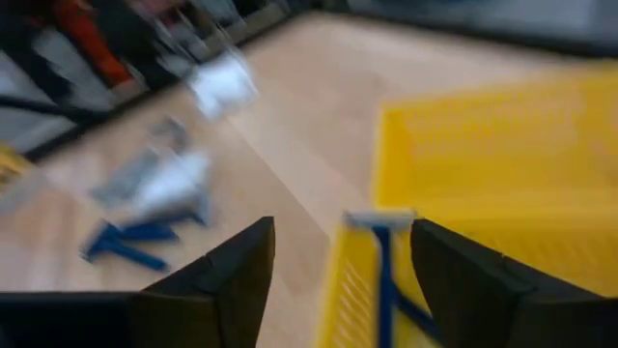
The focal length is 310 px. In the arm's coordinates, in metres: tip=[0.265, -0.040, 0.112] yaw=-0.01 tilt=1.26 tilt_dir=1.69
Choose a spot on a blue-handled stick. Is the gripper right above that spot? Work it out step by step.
Blue-handled stick: pixel (384, 280)
Going straight down, the gripper lands at: (391, 335)
Offset right in the picture ≈ 0.004 m
Offset up in the picture ≈ 0.025 m
Picture right, in the arm's axes = (cos(yaw), sin(yaw)) = (cos(-0.01), sin(-0.01)) = (1.000, -0.010)
Picture up, in the arm's axes = (-sin(yaw), cos(yaw)) = (0.010, 1.000)
Move = offset right · picture right + offset up · picture up = 0.004 · (1.000, -0.010) + 0.025 · (0.010, 1.000) = (0.004, 0.025) m
New position = tip + move = (0.265, -0.040) + (0.004, 0.025) = (0.269, -0.015) m
Length of the move = √(0.004² + 0.025²) = 0.025 m
Lined up (within 0.02 m)? 0.025 ≥ 0.02, so no
